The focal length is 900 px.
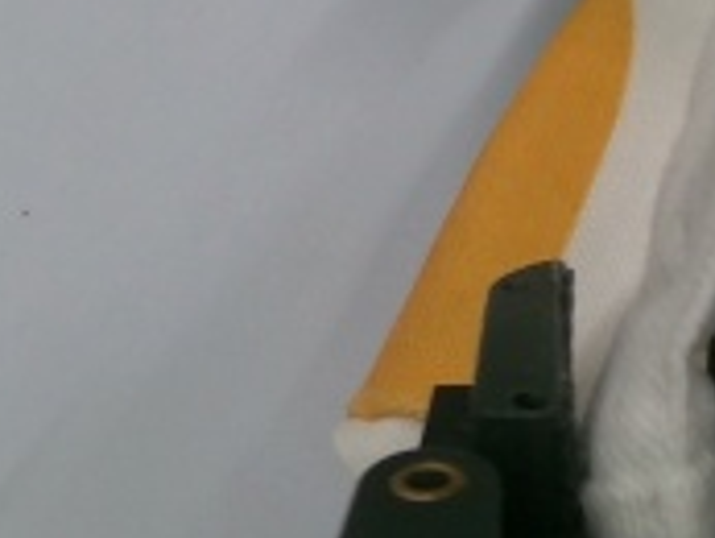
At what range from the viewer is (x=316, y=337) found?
0.638ft

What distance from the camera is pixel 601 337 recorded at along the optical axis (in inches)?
3.74

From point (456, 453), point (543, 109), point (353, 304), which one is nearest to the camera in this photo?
point (456, 453)

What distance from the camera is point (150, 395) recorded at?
0.671 feet

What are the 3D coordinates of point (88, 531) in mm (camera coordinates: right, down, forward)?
(-53, 54, 198)

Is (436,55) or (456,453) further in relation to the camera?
(436,55)

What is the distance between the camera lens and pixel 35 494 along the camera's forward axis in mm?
206

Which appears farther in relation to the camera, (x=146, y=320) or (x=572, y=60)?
(x=146, y=320)

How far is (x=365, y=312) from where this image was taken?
7.57 inches

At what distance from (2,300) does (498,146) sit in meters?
0.136

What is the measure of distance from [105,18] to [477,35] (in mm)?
101

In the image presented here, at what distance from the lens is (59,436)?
20.9cm

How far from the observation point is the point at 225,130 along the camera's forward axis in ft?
0.733

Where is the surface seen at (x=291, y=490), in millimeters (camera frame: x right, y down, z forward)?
(-12, 44, 184)

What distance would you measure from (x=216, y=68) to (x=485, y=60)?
0.222 feet

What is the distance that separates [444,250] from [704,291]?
0.191 feet

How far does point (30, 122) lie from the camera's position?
24.6 cm

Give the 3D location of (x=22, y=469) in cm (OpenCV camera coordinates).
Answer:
(-7.0, 4.3, 20.9)

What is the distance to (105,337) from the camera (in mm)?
214

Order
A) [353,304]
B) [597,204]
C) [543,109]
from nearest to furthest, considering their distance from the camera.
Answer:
[597,204]
[543,109]
[353,304]

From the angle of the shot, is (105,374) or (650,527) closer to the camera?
(650,527)

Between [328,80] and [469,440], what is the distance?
15.2 centimetres

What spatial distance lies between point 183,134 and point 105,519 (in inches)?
3.51
